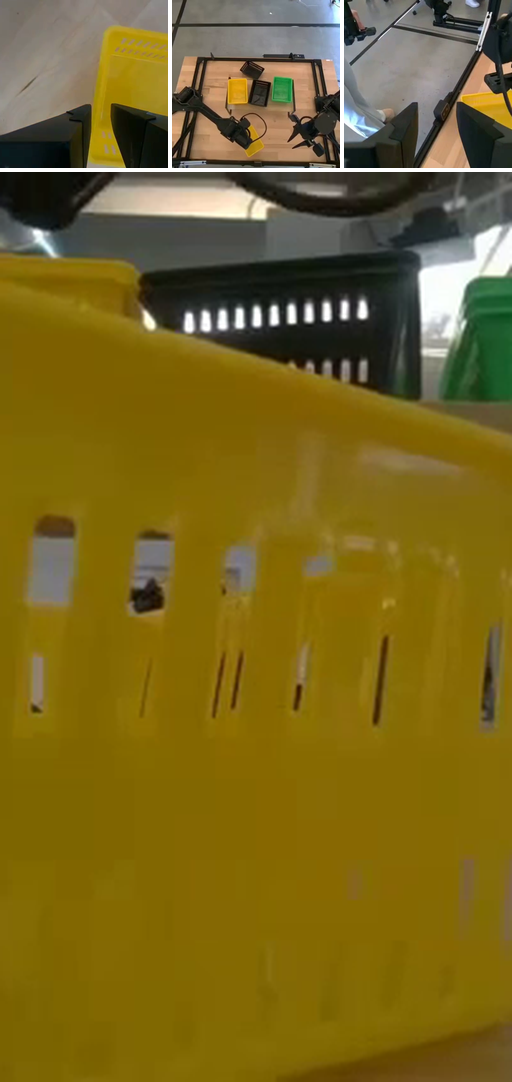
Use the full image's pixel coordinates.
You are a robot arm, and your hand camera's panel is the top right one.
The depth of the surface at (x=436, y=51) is 6.4 feet.
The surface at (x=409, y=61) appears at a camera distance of 6.3 feet.
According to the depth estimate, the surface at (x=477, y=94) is 1.4 feet from the camera.
